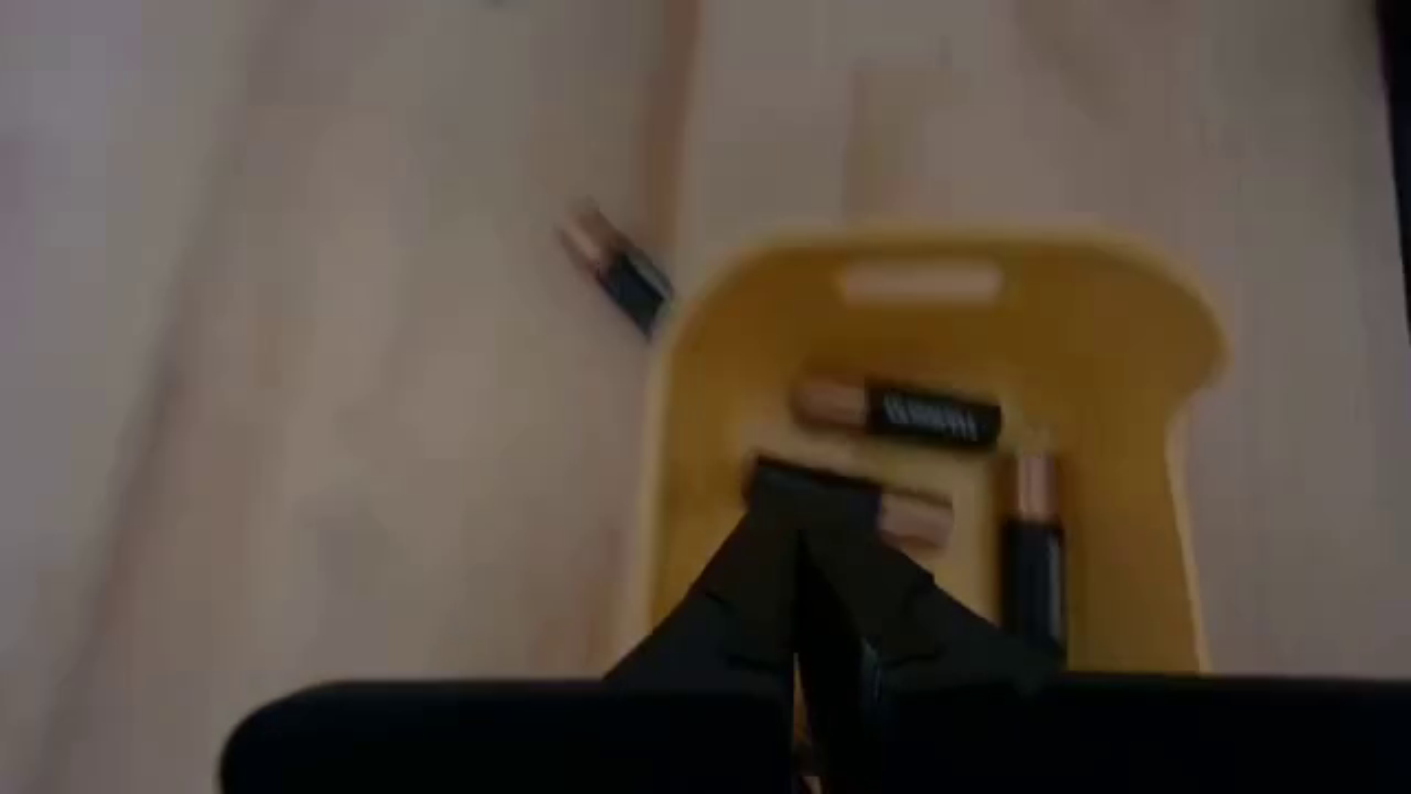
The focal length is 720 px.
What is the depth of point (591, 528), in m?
0.181
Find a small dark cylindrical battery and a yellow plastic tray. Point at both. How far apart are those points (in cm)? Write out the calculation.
Small dark cylindrical battery: at (1030, 532), depth ≈ 16.4 cm
Yellow plastic tray: at (1050, 323), depth ≈ 15.4 cm
Gap in the image plane ≈ 4.7 cm
Depth gap = 16.4 - 15.4 = 1.0 cm
Distance = √(gap in the image plane² + depth gap²) = √(4.7² + 1.0²) = 4.8 cm
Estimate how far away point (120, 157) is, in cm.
21.1
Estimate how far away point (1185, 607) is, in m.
0.137
